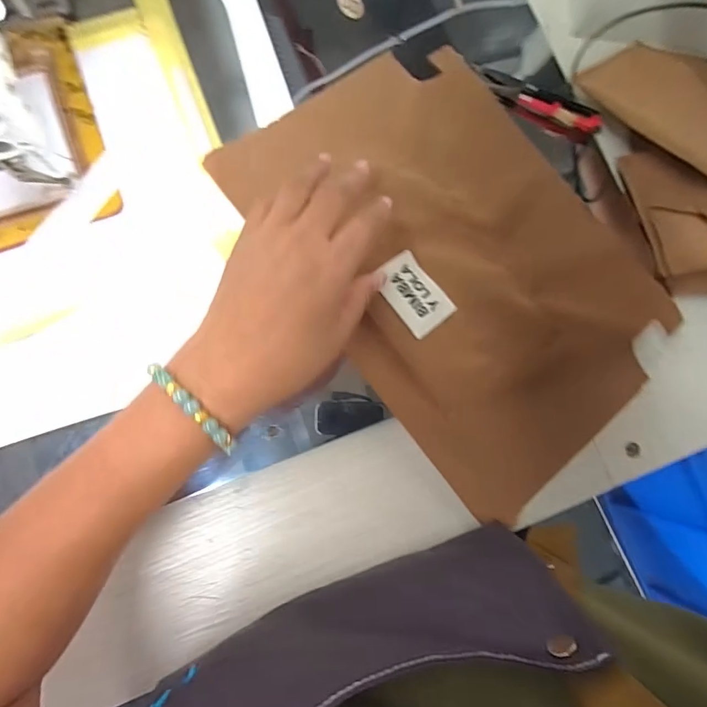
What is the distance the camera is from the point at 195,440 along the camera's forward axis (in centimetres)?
21.1

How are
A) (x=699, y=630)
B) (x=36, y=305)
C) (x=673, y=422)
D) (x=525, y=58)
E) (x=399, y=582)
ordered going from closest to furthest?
(x=699, y=630), (x=399, y=582), (x=36, y=305), (x=673, y=422), (x=525, y=58)

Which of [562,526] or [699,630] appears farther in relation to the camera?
[562,526]

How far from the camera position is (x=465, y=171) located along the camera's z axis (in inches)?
13.27

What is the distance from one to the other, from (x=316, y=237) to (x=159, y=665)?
303 mm

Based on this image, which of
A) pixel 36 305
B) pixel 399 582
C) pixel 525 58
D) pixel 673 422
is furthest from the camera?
pixel 525 58

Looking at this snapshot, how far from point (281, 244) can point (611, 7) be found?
1.260 feet

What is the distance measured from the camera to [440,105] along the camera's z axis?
345 mm

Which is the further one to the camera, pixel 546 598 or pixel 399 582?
pixel 399 582

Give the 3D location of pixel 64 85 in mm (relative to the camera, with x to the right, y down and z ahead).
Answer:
(-222, -206, 330)

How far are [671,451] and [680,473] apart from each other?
0.129m

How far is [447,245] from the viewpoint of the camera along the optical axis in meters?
0.333

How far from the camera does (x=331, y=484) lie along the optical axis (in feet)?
1.040

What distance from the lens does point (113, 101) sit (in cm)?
33.5

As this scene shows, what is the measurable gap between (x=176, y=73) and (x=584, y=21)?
0.359m

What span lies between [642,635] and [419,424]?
0.536 feet

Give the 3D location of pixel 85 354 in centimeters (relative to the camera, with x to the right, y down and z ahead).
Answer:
(-19.5, 0.1, 31.2)

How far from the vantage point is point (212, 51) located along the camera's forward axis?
348mm

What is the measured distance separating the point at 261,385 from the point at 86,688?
261 millimetres

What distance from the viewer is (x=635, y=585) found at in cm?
56.4

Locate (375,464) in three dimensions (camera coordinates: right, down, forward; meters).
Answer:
(0.016, 0.082, 0.316)

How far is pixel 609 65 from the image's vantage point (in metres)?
0.371
